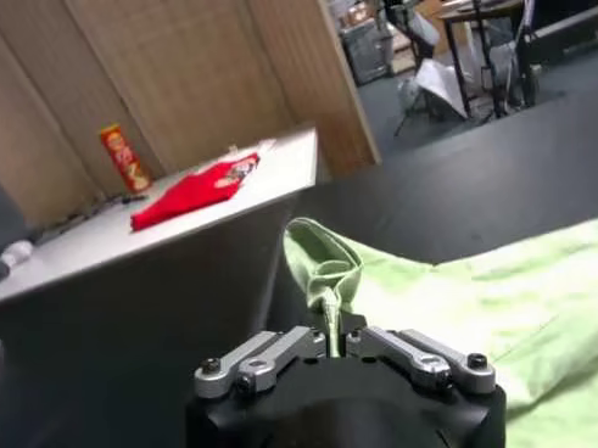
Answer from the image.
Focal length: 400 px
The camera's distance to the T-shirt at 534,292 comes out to 277 millimeters.
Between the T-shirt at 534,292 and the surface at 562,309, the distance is 21 millimeters.
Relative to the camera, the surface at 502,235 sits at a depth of 349 millimeters.
